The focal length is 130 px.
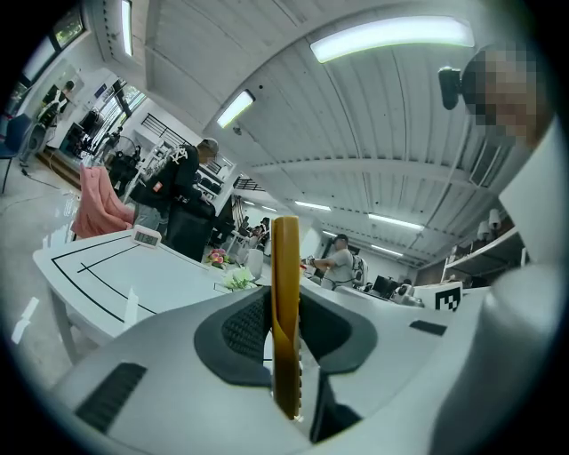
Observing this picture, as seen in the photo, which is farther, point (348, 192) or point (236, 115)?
point (348, 192)

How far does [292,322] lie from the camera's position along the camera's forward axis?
0.089 meters

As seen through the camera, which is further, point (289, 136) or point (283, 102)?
point (289, 136)

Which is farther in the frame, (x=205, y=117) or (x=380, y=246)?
(x=380, y=246)

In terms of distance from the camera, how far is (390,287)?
3.675 meters

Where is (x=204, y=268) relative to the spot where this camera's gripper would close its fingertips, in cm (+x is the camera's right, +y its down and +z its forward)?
(-43.1, 19.2, 53.6)

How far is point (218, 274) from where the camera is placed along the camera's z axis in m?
0.601

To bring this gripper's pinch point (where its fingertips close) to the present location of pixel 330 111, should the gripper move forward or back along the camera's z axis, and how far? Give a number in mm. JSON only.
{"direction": "forward", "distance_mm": 1342}

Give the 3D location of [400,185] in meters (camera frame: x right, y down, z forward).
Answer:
(2.152, -0.700, 1.923)

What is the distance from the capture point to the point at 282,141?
97.95 inches

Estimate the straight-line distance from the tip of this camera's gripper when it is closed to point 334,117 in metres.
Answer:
2.200

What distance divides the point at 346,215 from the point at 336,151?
2557mm

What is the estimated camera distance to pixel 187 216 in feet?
3.558

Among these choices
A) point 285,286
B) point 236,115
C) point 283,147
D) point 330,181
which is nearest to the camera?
point 285,286

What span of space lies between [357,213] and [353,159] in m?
2.153

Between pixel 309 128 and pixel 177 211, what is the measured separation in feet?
7.181

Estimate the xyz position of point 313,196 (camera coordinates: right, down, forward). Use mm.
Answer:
(991, -857, 4155)

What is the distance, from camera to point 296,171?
3064 millimetres

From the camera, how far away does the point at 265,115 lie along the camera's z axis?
1.968 m

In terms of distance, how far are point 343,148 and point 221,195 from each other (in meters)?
3.222

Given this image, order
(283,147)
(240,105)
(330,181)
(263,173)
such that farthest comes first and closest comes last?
(263,173), (330,181), (283,147), (240,105)

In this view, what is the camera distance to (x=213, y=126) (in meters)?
2.725

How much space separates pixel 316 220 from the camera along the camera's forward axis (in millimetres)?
5253

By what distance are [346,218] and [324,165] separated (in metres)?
2.487

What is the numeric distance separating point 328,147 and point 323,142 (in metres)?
0.142

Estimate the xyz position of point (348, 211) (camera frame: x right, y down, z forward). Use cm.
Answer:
(207.1, -36.5, 389.9)

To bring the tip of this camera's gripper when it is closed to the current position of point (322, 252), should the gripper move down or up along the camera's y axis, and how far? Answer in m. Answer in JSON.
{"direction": "down", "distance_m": 1.105}
